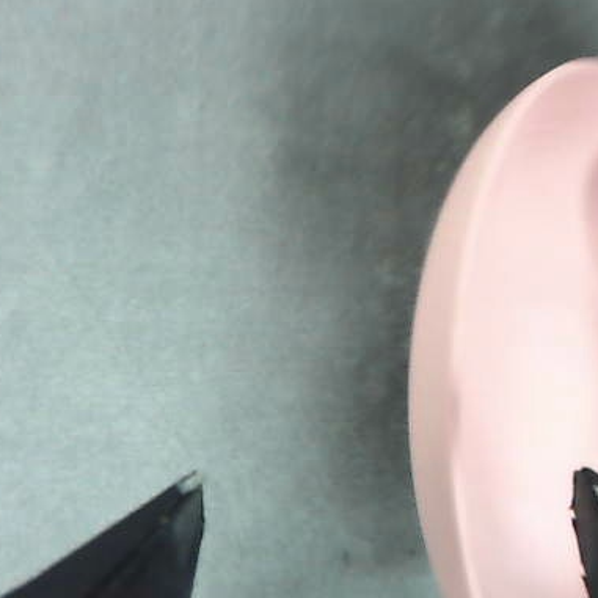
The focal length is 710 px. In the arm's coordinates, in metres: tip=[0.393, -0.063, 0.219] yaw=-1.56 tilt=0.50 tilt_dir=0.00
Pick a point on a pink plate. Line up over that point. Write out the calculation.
Pink plate: at (564, 353)
Going straight down, the gripper lands at: (390, 449)
Offset right in the picture ≈ 0.064 m
Offset up in the picture ≈ 0.037 m
Picture right, in the arm's axes = (cos(yaw), sin(yaw)) = (cos(-1.56), sin(-1.56)) = (0.011, -1.000)
Picture up, in the arm's axes = (-sin(yaw), cos(yaw)) = (1.000, 0.011)
Move = offset right × picture right + offset up × picture up = 0.064 × (0.011, -1.000) + 0.037 × (1.000, 0.011) = (0.038, -0.064) m
New position = tip + move = (0.393, -0.063) + (0.038, -0.064) = (0.431, -0.127) m
Distance to move = √(0.038² + (-0.064)²) = 0.074 m
Lined up already (within 0.02 m)? 0.074 ≥ 0.02, so no
